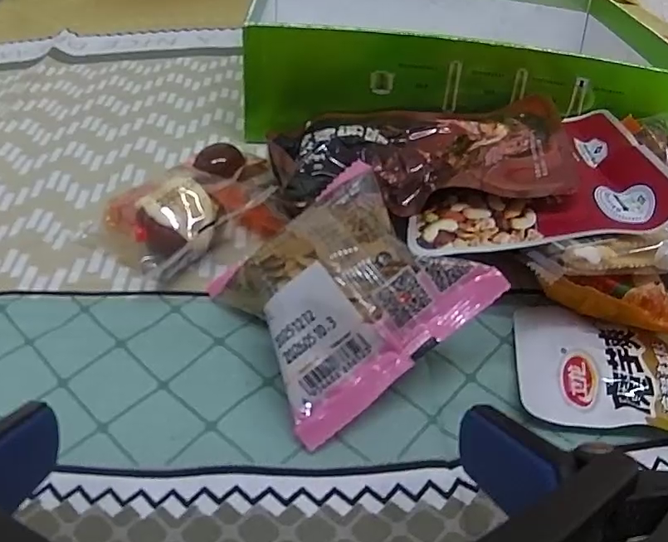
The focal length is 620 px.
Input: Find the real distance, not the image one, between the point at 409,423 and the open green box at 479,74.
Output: approx 196 mm
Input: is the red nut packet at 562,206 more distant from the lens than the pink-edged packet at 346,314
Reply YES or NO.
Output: YES
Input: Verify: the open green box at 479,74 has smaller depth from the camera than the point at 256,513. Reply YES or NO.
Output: NO
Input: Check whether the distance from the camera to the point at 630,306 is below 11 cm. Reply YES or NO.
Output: NO
